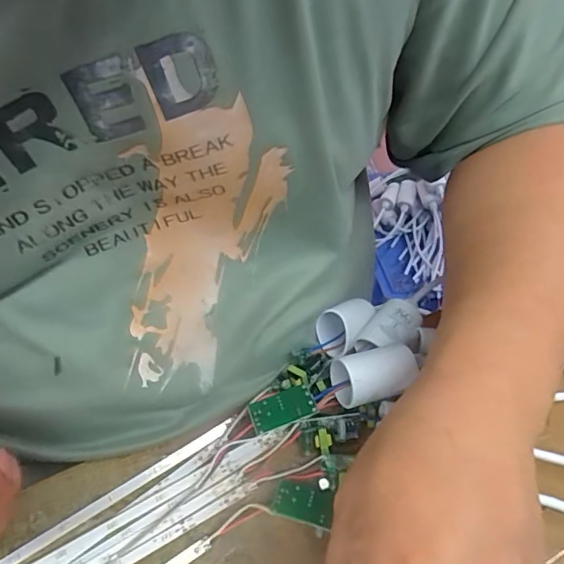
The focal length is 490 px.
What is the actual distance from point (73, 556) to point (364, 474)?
153 mm

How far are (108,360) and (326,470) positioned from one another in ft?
0.432

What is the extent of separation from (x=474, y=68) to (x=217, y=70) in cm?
14.7

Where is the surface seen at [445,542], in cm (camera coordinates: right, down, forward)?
(5.5, 8.8, 16.6)

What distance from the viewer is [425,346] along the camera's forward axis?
0.969 feet

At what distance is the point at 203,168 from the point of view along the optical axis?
0.762 feet

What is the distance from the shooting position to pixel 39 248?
23.6 centimetres

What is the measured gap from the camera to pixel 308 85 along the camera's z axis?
0.217 meters

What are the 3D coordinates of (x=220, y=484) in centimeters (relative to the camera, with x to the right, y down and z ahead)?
(-3.3, 11.0, 26.6)

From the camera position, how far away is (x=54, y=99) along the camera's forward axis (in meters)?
0.203

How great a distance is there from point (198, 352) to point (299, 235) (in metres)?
0.086

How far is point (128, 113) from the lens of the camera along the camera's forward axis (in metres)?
0.209

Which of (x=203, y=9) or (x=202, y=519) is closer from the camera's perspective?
(x=203, y=9)

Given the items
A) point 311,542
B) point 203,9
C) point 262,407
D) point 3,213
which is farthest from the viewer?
point 262,407

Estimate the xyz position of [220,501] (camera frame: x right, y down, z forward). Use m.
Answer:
(-0.033, 0.117, 0.261)

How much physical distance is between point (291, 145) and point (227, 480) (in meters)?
0.179

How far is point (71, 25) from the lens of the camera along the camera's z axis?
0.187 metres

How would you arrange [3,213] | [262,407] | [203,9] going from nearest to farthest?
1. [203,9]
2. [3,213]
3. [262,407]

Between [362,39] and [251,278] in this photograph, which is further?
[251,278]

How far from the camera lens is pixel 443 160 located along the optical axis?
1.100 ft

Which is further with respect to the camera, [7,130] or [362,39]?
[362,39]

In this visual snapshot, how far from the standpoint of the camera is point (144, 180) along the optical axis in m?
0.236

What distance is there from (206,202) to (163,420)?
0.127m
